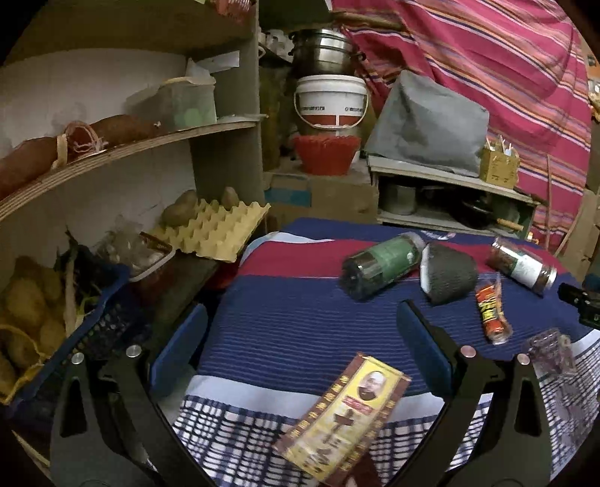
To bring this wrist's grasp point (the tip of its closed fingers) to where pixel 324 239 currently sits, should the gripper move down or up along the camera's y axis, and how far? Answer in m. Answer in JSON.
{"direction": "up", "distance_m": 0.034}

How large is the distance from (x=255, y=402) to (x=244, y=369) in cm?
3.9

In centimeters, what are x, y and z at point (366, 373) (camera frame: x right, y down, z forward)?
(5.9, 11.9, 17.4)

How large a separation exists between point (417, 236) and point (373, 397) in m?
0.248

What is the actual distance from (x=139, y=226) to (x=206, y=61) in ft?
1.746

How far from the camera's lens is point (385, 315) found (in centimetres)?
26.0

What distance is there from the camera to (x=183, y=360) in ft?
0.257

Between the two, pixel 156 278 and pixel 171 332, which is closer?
pixel 171 332

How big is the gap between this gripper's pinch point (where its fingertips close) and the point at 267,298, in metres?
0.172

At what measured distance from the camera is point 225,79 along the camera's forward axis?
55.2cm

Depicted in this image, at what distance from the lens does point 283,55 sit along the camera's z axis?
832 millimetres

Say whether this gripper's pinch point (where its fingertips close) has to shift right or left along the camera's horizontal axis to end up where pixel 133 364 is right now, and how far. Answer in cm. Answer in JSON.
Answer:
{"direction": "left", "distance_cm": 5.6}

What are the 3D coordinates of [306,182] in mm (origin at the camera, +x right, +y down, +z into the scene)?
(21, -172, 691)

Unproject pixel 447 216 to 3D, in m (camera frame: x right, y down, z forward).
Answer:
(0.622, -0.096, 0.839)

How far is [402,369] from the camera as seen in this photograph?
19.2 centimetres

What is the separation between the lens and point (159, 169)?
57.8 centimetres

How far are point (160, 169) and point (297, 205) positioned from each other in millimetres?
443

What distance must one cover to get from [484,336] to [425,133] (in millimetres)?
760

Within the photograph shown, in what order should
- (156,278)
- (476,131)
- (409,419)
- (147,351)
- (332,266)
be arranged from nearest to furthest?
1. (147,351)
2. (409,419)
3. (332,266)
4. (156,278)
5. (476,131)

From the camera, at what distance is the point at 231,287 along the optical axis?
0.317 metres

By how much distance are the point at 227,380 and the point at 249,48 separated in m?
0.759

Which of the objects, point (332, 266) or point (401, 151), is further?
point (401, 151)

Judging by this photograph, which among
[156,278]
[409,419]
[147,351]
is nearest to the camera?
[147,351]

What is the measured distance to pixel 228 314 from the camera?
26.6 cm

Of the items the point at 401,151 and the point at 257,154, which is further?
the point at 401,151

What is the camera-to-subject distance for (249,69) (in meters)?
0.529

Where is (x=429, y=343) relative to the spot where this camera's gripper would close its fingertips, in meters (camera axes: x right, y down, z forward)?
(0.049, 0.005, -0.058)
